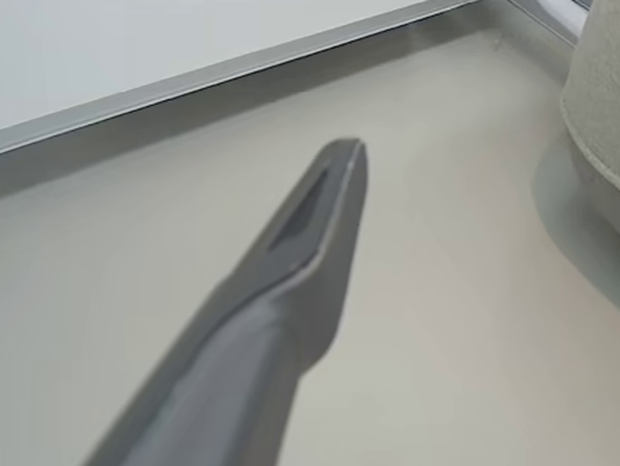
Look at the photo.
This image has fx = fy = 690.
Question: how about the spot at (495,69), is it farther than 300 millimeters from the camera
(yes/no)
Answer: Yes

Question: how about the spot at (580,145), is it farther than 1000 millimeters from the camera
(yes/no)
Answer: No

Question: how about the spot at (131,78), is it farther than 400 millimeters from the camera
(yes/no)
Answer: Yes

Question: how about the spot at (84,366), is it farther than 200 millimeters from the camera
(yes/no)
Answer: Yes

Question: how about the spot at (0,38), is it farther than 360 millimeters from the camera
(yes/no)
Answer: Yes

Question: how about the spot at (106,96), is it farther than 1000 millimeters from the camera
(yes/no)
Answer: No

